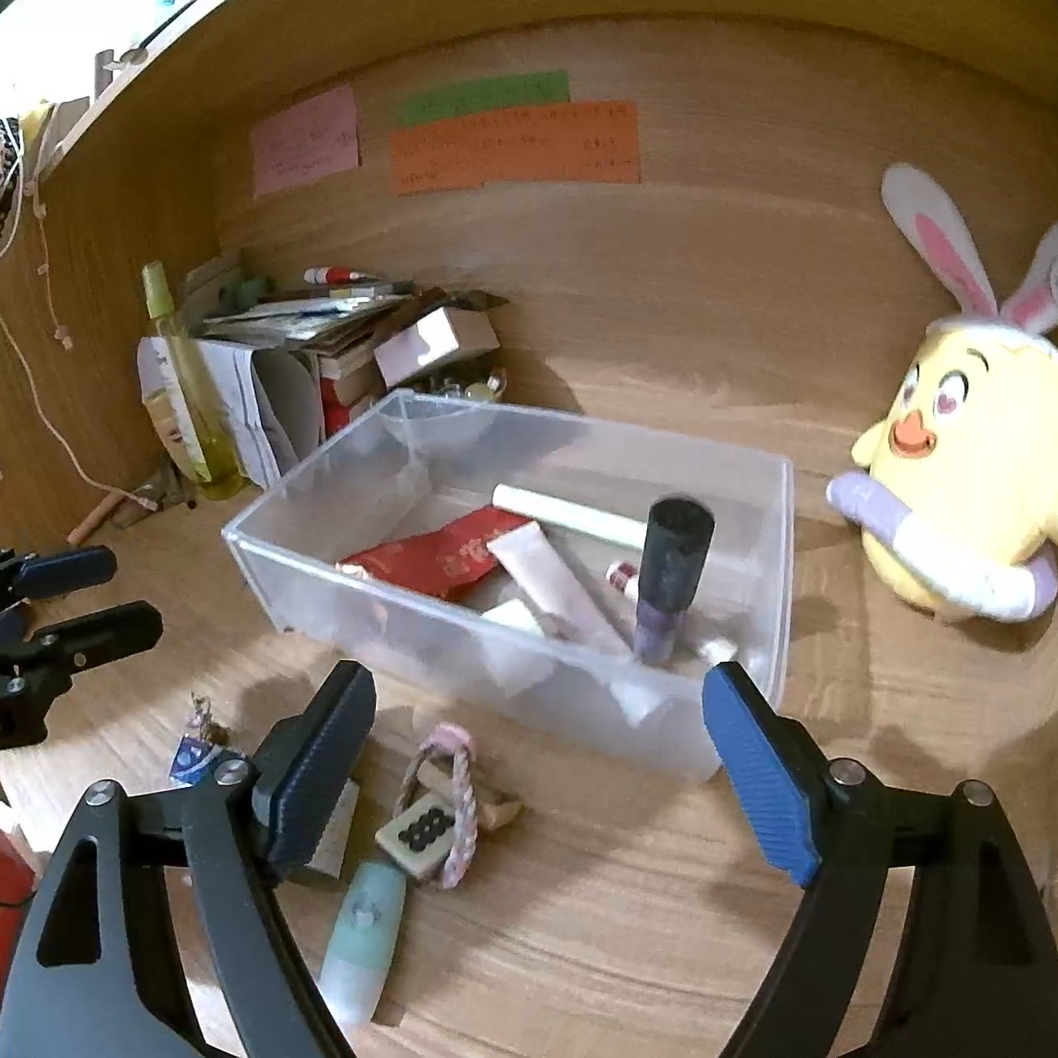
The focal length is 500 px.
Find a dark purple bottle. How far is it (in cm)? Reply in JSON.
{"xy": [671, 583], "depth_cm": 19.3}
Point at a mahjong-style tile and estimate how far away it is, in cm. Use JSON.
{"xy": [427, 831], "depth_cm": 16.6}
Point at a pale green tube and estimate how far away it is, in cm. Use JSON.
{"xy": [366, 937], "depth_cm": 13.6}
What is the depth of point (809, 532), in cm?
31.1
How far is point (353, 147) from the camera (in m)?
0.317
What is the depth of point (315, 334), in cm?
30.2
